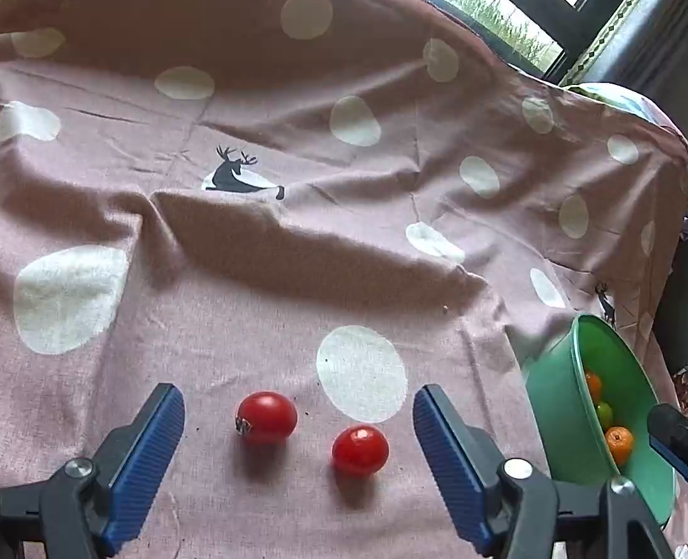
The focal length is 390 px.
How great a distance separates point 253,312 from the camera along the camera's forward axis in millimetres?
237

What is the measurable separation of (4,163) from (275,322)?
22.6 cm

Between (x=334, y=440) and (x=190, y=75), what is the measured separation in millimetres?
401

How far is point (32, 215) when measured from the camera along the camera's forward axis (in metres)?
0.177

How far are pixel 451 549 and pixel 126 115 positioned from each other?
0.421 m

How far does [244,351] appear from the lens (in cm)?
21.7

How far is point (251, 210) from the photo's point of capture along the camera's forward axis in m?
0.243

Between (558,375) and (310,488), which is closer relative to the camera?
(310,488)

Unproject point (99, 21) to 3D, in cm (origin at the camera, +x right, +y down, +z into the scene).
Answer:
(-27.8, -31.3, 31.8)

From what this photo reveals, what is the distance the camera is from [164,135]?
29.7 cm

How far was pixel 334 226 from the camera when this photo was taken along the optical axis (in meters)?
0.284

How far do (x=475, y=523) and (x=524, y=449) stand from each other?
20.4cm

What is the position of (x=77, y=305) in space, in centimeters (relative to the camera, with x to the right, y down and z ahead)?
(-12.6, 1.2, 15.4)

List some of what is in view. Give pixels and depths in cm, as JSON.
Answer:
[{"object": "green plastic bowl", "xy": [552, 402], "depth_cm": 24.7}]

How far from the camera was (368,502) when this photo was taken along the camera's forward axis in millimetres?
189

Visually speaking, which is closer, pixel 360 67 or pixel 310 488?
pixel 310 488

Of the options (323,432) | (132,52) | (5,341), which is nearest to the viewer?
(5,341)

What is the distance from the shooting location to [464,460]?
0.265ft
